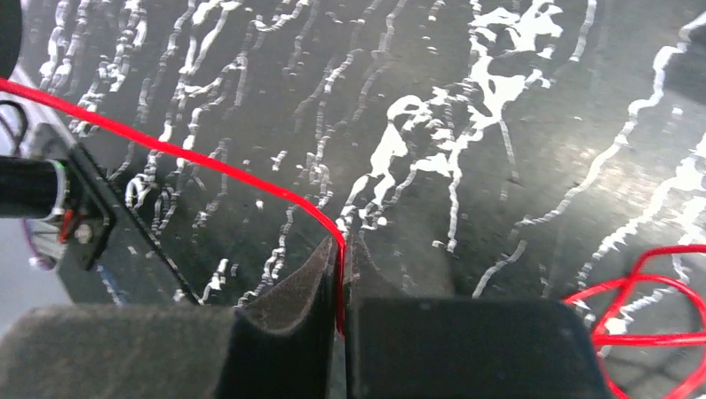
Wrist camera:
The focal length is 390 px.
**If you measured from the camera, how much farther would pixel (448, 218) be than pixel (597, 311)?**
3.8 cm

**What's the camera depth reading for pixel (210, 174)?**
30.6 cm

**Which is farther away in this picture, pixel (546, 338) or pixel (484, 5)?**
pixel (484, 5)

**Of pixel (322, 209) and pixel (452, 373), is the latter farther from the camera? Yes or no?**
no

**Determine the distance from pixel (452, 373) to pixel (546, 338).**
0.9 cm

